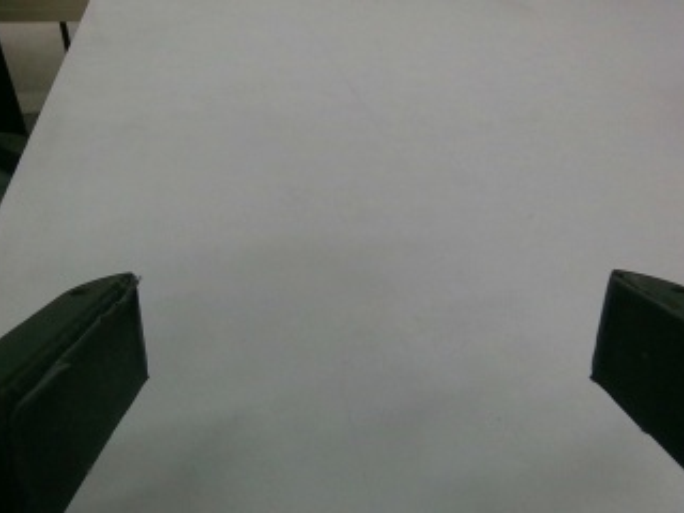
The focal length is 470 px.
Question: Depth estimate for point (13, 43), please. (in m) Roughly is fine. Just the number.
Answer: 1.26

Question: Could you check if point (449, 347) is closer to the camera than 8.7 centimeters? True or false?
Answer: false

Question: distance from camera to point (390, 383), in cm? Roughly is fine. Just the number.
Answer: 14

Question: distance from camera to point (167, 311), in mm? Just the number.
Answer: 146

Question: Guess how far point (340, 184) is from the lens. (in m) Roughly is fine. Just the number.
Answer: 0.20

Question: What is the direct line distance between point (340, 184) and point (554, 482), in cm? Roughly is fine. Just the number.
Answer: 13

